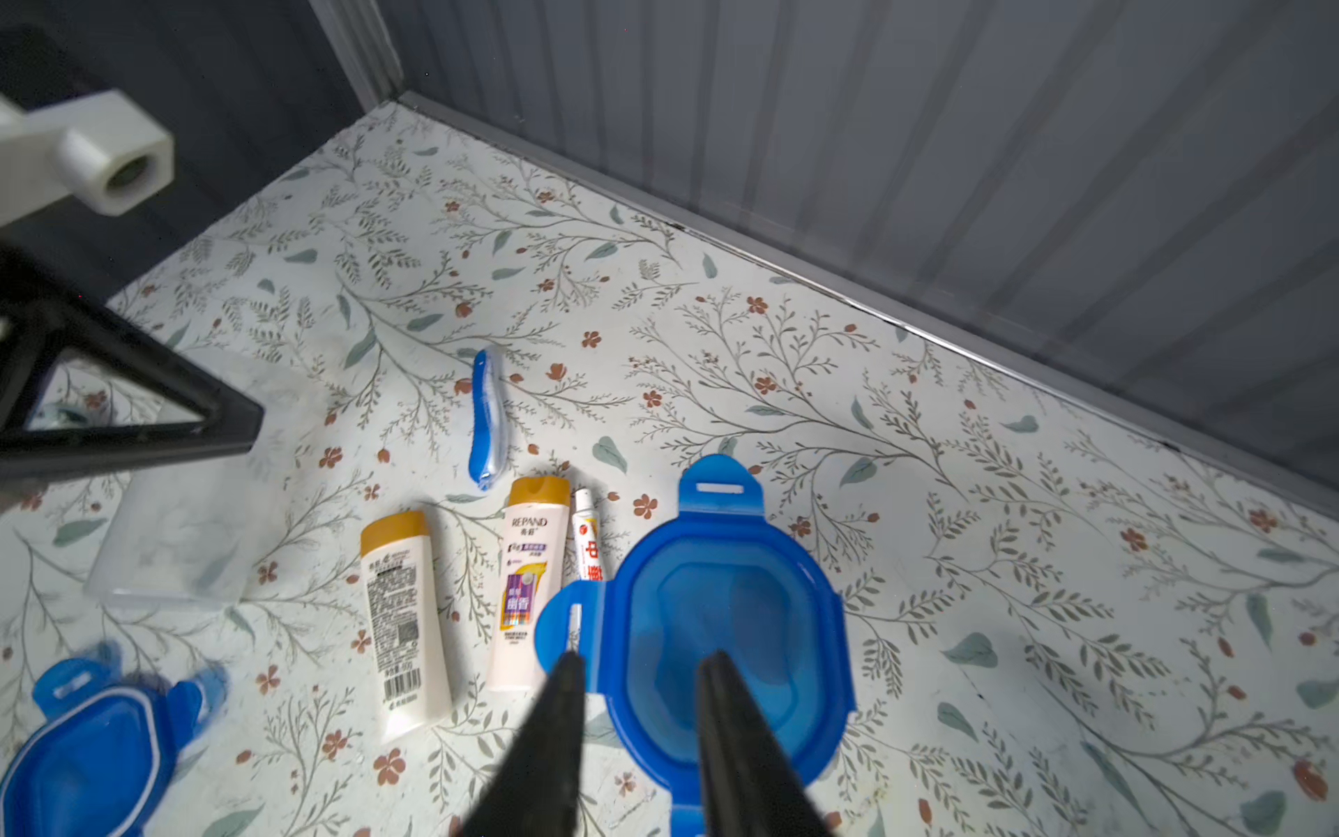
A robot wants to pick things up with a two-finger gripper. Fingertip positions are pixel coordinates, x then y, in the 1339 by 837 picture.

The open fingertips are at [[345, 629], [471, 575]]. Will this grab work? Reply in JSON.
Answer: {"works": true}

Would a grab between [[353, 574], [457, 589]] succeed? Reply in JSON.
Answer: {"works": true}

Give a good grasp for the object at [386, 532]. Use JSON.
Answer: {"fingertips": [[364, 638], [457, 598]]}

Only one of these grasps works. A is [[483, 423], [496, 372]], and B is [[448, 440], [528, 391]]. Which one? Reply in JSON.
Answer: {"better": "B", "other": "too_narrow"}

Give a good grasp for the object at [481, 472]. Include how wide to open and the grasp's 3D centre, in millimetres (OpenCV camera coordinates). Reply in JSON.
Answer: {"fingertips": [[462, 422], [523, 415]], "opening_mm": 46, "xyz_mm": [-118, 5, 358]}

